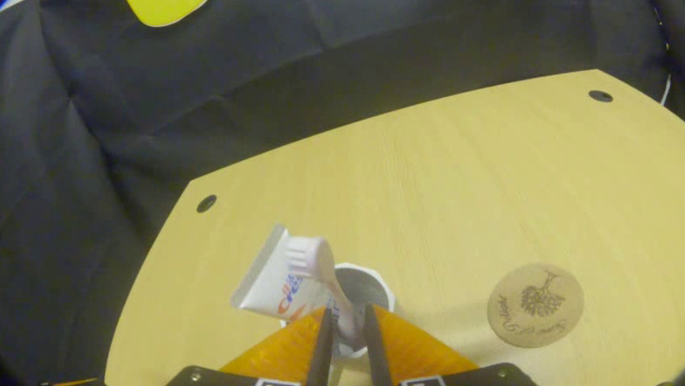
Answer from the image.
Q: Looking at this photo, would you say the point at <216, 186> is nearer to the camera than the point at <248, 213>? Answer yes or no.
A: No
Q: What's the z-distance of the point at <522, 179> from the camera?
A: 31.3 cm
Q: What's the depth of the point at <112, 137> in this frame?
A: 65.1 cm
Q: Tell me how far into the scene the point at <533, 240> sits, measured from the camera.
A: 24.2 cm
Q: How far off is the point at <530, 101> from whoever took this picture?
A: 44.4 cm
Q: Tell me the distance from the camera to the point at <293, 219>.
A: 43.2 cm
Q: Next, the distance between the point at <216, 186> and the point at <112, 137>.
A: 42.7 cm
